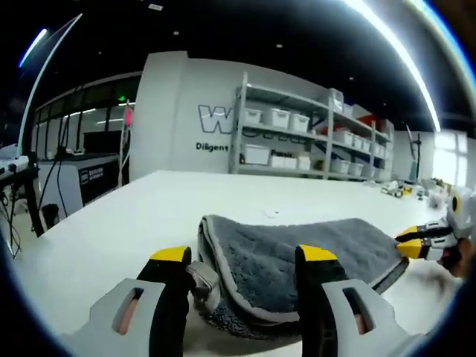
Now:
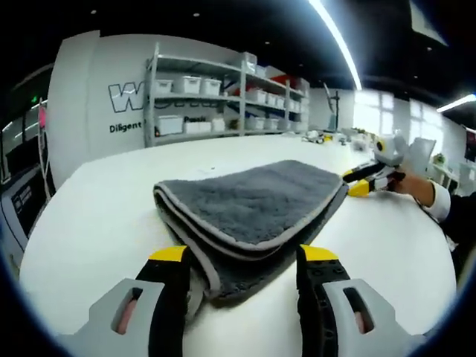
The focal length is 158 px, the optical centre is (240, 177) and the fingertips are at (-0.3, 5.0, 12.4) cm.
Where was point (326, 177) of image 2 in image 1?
[387, 248]
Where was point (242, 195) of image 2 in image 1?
[280, 254]
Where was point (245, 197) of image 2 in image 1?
[281, 257]
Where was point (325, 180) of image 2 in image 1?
[384, 252]
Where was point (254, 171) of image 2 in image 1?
[313, 227]
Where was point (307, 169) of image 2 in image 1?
[370, 235]
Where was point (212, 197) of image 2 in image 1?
[248, 244]
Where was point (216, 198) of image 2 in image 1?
[252, 246]
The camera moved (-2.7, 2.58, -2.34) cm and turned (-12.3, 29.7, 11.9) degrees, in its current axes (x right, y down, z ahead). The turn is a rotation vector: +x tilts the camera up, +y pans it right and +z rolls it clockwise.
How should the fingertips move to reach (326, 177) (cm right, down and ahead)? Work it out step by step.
In image 1: (387, 248)
Lens distortion: too large to triangulate
Depth ≈ 29.2 cm
Right of the camera ≈ 17.7 cm
Down from the camera ≈ -0.1 cm
Offset = (right, down, depth) − fingertips = (17.7, -0.1, 29.2) − (-0.3, 5.0, 12.4) = (18.0, -5.1, 16.8) cm
Would closing now pinch that exact spot? no
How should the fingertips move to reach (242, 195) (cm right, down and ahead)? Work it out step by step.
In image 1: (280, 254)
Lens distortion: too large to triangulate
Depth ≈ 19.4 cm
Right of the camera = (x − centre x) × depth / focal length = (242 − 240) × 19.4 / 158 = 0.2 cm
Down from the camera = (y − centre y) × depth / focal length = (195 − 177) × 19.4 / 158 = 2.2 cm
Offset = (right, down, depth) − fingertips = (0.2, 2.2, 19.4) − (-0.3, 5.0, 12.4) = (0.5, -2.8, 7.0) cm
Would closing now pinch that exact spot? no
